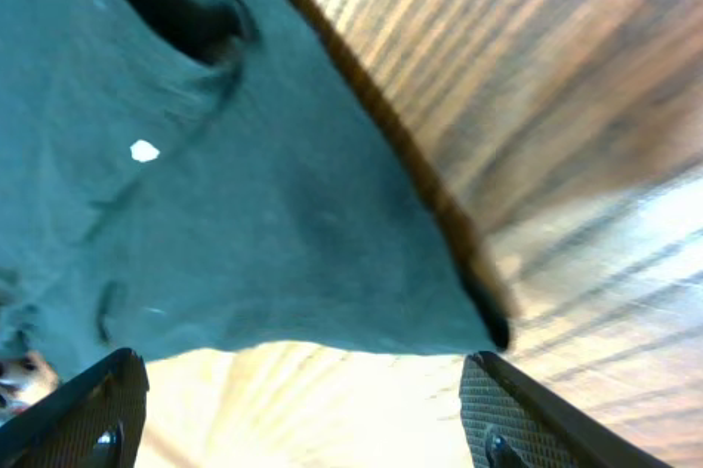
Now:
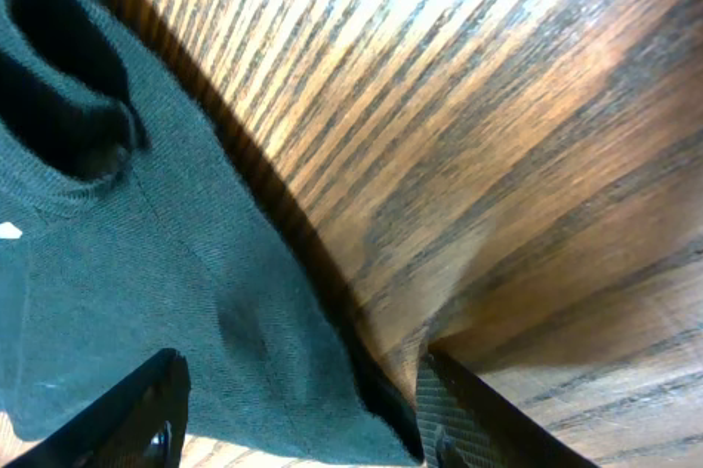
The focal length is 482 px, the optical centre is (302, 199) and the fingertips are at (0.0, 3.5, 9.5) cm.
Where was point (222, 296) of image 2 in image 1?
[324, 202]
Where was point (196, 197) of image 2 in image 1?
[304, 104]
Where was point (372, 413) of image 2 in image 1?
[466, 296]
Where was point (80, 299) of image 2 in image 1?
[190, 222]
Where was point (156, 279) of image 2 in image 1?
[261, 192]
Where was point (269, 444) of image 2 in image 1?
[368, 338]
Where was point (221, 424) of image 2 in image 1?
[320, 324]
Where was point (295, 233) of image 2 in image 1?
[392, 133]
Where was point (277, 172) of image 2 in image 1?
[375, 81]
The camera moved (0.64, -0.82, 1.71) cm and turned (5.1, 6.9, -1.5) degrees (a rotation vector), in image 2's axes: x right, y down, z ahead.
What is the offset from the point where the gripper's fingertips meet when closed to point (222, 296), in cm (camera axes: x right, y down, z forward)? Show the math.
In image 1: (324, 202)
Lens distortion: small
With the camera's turn undone = (324, 202) rotated by (-5.1, -6.9, 1.5) degrees = (265, 245)
Parallax in y = 245 - 296 = -51 px
Pixels from centre = 245 - 199 = 46 px
Depth = (focal length × move down - pixels from centre × move ahead) / parallax = (482 × (-0.82) - 46 × 1.71) / (-51) = (-395.24 - 78.66) / (-51) = -473.9 / (-51) = 9.3 cm
Right of the camera = (x - centre x) × depth / focal length = (222 - 302) × 9.3 / 482 = -1.5 cm
Down from the camera = (y - centre y) × depth / focal length = (296 - 199) × 9.3 / 482 = 1.9 cm
Offset = (right, down, depth) - fingertips = (-1.5, 1.9, 9.3) - (0.0, 3.5, 9.5) = (-1.5, -1.6, -0.2) cm
Between the fingers? maybe
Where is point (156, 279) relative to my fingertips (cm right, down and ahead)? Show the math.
In image 1: (261, 192)
Lens distortion: small
With the camera's turn undone = (261, 192) rotated by (-5.1, -6.9, 1.5) degrees = (201, 233)
Parallax in y = 233 - 279 = -46 px
Pixels from centre = 233 - 199 = 34 px
Depth = (focal length × move down - pixels from centre × move ahead) / parallax = (482 × (-0.82) - 34 × 1.71) / (-46) = (-395.24 - 58.14) / (-46) = -453.38 / (-46) = 9.9 cm
Right of the camera = (x - centre x) × depth / focal length = (156 - 302) × 9.9 / 482 = -3.0 cm
Down from the camera = (y - centre y) × depth / focal length = (279 - 199) × 9.9 / 482 = 1.6 cm
Offset = (right, down, depth) - fingertips = (-3.0, 1.6, 9.9) - (0.0, 3.5, 9.5) = (-3.0, -1.9, 0.4) cm
Between the fingers? maybe
